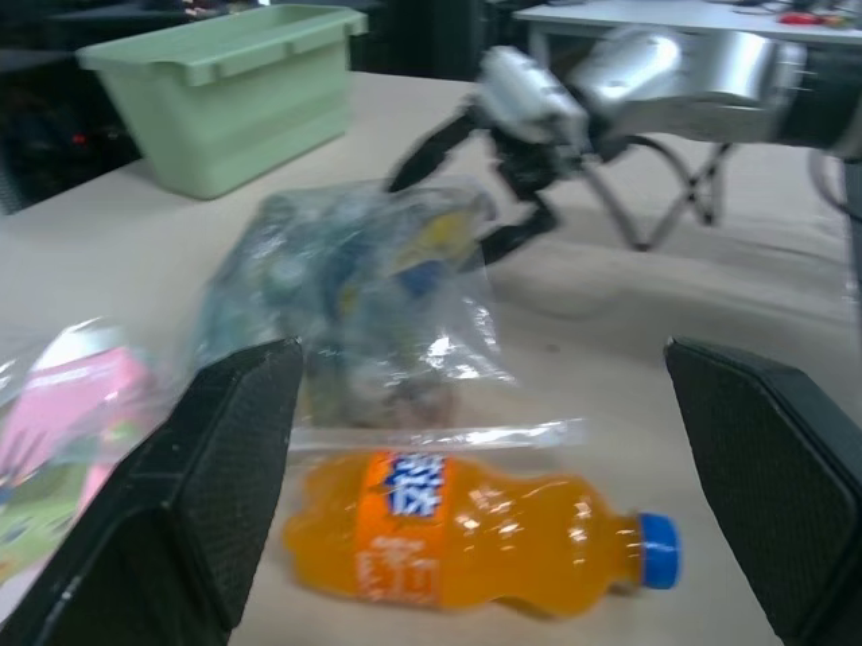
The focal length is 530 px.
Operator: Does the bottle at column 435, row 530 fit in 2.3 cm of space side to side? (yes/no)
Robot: No
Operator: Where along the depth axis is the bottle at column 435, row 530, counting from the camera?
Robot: 19.5 cm from the camera.
